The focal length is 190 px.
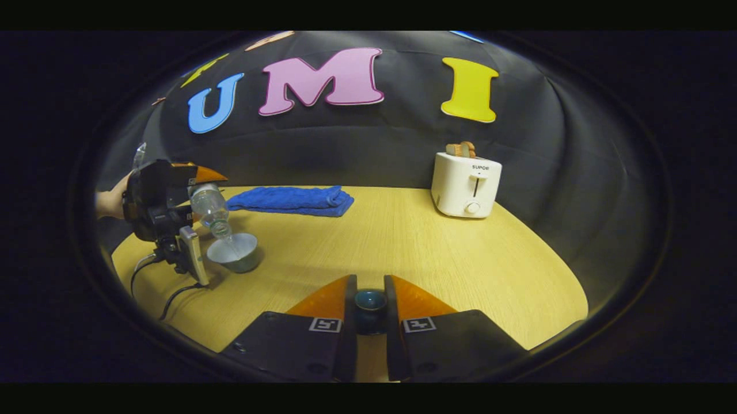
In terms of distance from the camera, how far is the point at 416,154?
19.76 inches

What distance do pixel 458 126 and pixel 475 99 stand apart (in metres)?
0.116

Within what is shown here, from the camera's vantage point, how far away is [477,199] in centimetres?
34.3

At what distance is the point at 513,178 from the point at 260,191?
0.824 m

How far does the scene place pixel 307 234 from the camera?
329 millimetres

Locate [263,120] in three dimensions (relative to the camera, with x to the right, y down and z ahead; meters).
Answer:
(-0.329, -0.322, 0.437)

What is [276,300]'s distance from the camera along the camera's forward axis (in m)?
0.176

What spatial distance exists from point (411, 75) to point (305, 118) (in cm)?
32.7

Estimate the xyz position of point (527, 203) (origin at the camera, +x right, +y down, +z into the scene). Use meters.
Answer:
(0.611, -0.037, 0.519)

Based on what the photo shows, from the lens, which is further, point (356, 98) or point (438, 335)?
point (356, 98)

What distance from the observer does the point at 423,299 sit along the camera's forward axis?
0.324 ft

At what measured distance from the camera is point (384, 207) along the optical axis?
44.7cm

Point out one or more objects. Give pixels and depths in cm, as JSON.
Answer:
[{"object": "teacup lid", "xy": [371, 300], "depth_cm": 11.0}, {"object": "cup", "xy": [233, 253], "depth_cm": 21.4}]

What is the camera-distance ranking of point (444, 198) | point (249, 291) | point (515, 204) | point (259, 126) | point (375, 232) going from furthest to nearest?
point (515, 204)
point (259, 126)
point (444, 198)
point (375, 232)
point (249, 291)

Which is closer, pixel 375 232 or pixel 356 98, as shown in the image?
pixel 375 232

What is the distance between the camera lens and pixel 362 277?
22.7 cm

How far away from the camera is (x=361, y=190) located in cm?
56.5

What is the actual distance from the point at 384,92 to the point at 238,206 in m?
0.531
